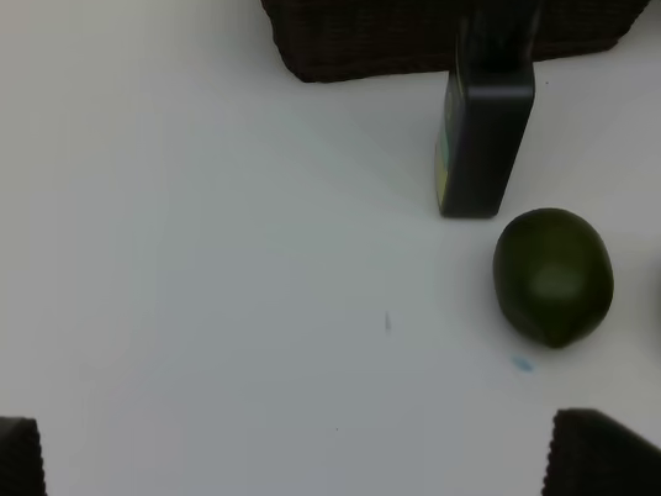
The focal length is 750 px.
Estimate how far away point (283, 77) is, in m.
0.52
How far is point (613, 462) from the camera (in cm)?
10.2
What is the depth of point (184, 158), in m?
0.48
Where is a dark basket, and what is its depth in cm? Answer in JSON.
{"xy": [353, 16], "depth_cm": 46.1}
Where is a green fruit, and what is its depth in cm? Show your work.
Position in the image: (553, 265)
Opposite edges: (522, 215), (582, 337)
Size in pixels = √((582 - 522)² + (337 - 215)²) = 136 px
Actual size ≈ 7.0 cm
Depth = focal length · actual size / size in pixels = 750 · 7.0 / 136 = 38.6 cm
